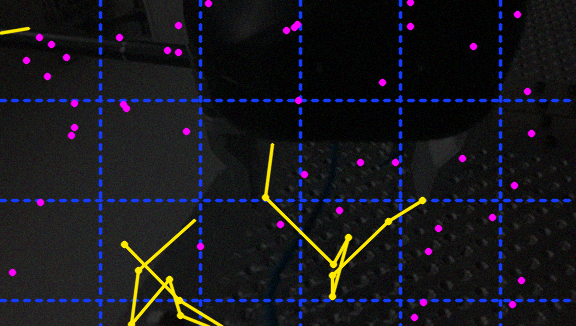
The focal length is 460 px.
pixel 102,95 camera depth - 1.85 metres
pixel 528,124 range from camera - 0.40 metres
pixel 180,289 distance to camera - 0.29 metres
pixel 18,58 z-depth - 2.17 metres
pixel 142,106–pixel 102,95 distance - 0.21 metres
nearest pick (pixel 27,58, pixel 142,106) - pixel 142,106
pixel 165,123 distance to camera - 1.67 metres
